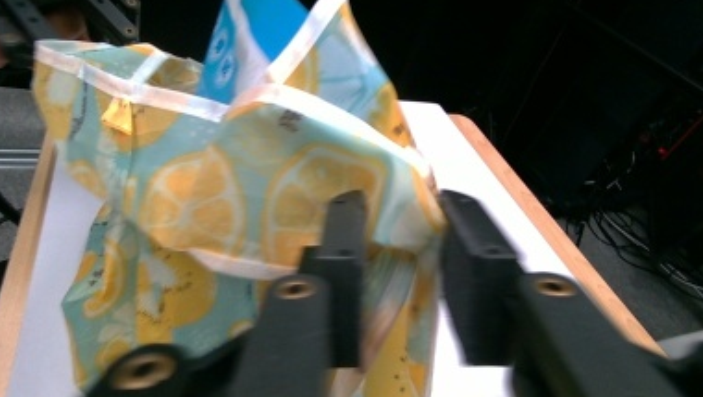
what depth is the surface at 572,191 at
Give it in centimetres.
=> I'd estimate 152.7 centimetres.
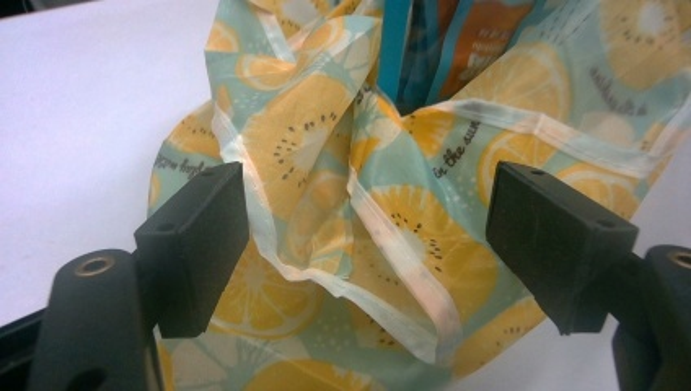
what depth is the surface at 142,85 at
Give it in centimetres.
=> I'd estimate 25.1 centimetres.
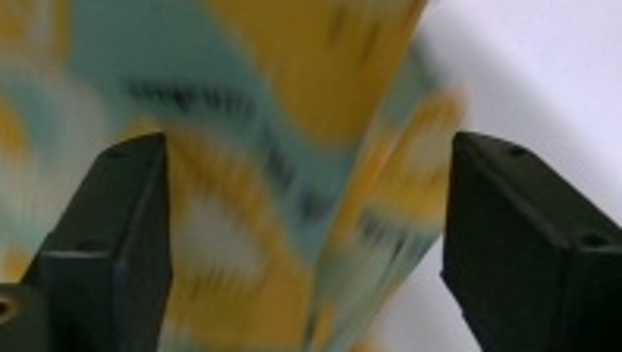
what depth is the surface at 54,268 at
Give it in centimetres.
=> I'd estimate 6.9 centimetres.
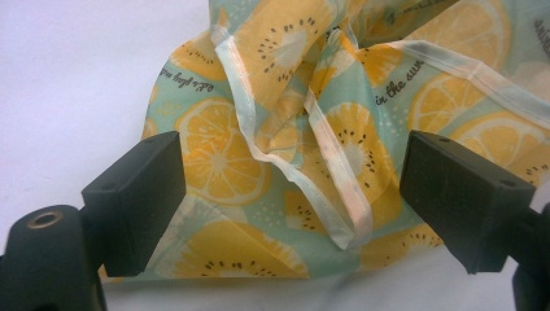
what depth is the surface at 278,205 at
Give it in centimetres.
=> I'd estimate 10.9 centimetres.
